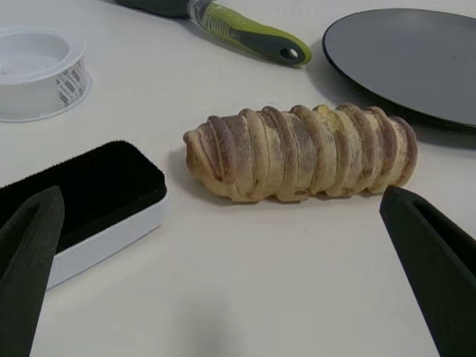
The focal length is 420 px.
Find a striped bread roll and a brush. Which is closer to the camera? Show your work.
Striped bread roll: at (301, 151), depth ≈ 24.8 cm
Brush: at (206, 17), depth ≈ 42.5 cm
Depths: 24.8 < 42.5
Closer: striped bread roll
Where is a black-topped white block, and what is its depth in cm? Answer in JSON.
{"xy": [98, 188], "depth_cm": 22.7}
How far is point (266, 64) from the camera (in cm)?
40.6
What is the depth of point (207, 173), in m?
0.254
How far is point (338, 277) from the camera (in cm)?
23.1
